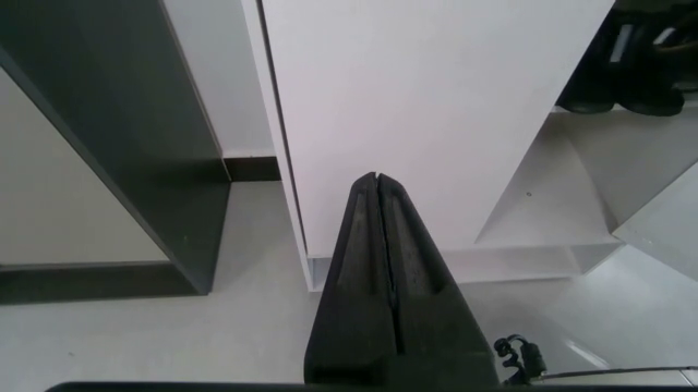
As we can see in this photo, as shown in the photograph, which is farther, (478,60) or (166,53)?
(166,53)

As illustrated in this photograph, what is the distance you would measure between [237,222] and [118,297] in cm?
22.3

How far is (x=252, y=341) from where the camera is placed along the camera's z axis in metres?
0.540

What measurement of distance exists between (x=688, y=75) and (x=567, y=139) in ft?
0.801

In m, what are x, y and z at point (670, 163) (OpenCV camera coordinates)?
(0.372, -0.043, 0.404)

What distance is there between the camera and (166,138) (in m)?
0.456

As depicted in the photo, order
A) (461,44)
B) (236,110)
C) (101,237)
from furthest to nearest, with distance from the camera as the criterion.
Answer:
(236,110) > (101,237) > (461,44)

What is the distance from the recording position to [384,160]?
1.120 feet

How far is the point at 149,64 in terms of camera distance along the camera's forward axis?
0.423 meters

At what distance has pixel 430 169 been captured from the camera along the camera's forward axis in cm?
35.5

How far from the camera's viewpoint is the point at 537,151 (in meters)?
0.584

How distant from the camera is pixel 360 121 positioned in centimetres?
30.2

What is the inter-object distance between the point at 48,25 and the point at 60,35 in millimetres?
12

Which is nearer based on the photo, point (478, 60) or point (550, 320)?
point (478, 60)

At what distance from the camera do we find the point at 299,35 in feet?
0.788

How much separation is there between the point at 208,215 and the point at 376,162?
0.365m

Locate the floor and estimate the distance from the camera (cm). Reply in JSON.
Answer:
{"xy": [218, 316], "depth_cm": 56.2}

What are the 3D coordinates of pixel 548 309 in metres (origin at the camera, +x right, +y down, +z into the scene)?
(0.326, 0.177, 0.573)
